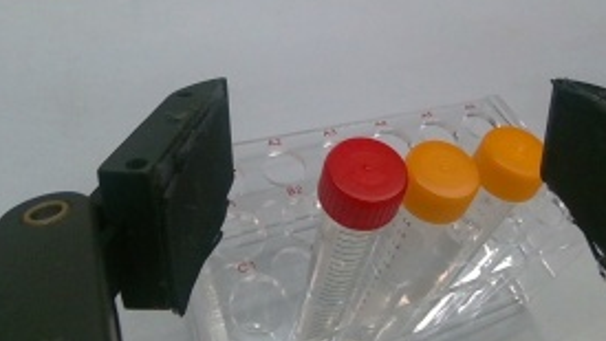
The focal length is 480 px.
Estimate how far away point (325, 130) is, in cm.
20.0
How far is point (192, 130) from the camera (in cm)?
8.0
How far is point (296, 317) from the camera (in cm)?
14.3
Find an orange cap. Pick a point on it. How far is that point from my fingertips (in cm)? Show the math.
Where the fingertips would meet: pixel (382, 130), depth ≈ 11.2 cm
Orange cap: pixel (441, 168), depth ≈ 12.6 cm
Forward = object depth - fingertip depth = 12.6 - 11.2 = 1.4 cm
Right of the fingertips ≈ 1.7 cm
Down from the fingertips ≈ 1.1 cm
Total distance = sqrt(forward^2 + right^2 + down^2) = sqrt(1.4^2 + 1.7^2 + 1.1^2) = 2.5 cm
